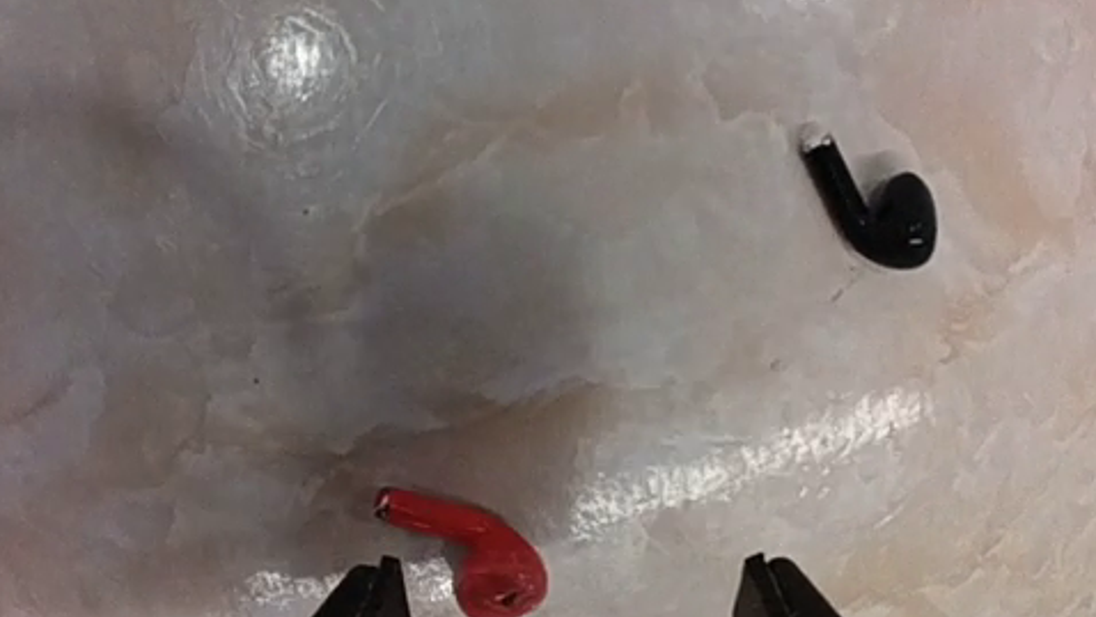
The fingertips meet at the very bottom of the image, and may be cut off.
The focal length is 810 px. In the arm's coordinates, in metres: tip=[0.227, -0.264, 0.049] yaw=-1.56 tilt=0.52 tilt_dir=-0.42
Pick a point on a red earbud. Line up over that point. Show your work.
Red earbud: pixel (500, 581)
Spot straight below the gripper: (514, 492)
Offset right in the image ≈ -0.003 m
Offset up in the image ≈ -0.017 m
Image right, in the arm's axes = (cos(yaw), sin(yaw)) = (cos(-1.56), sin(-1.56)) = (0.011, -1.000)
Image up, in the arm's axes = (-sin(yaw), cos(yaw)) = (1.000, 0.011)
Move = offset right * image right + offset up * image up = -0.003 * (0.011, -1.000) + (-0.017) * (1.000, 0.011) = (-0.017, 0.003) m
Target = tip + move = (0.227, -0.264) + (-0.017, 0.003) = (0.210, -0.261) m
Length of the move = sqrt((-0.017)^2 + 0.003^2) = 0.017 m
Lined up already (within 0.02 m)? 0.017 < 0.02, so yes
